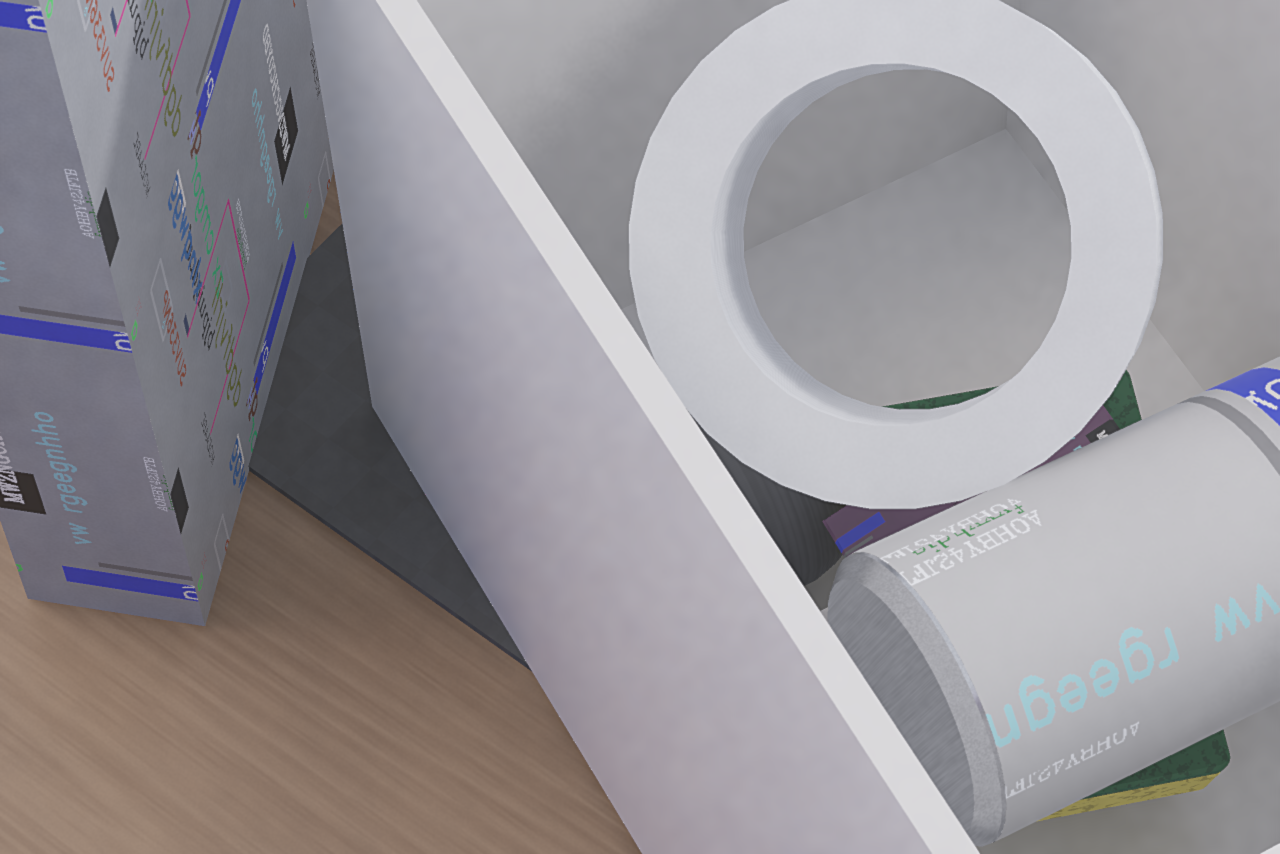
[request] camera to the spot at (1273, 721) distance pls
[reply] It's roughly 0.874 metres from the lens.
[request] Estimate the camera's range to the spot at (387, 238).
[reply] 0.818 metres or so.
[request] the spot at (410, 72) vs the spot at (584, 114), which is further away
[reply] Probably the spot at (584, 114).
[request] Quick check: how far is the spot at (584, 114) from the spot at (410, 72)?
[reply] roughly 0.142 metres
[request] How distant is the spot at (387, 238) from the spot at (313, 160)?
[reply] Around 0.135 metres, point to point.
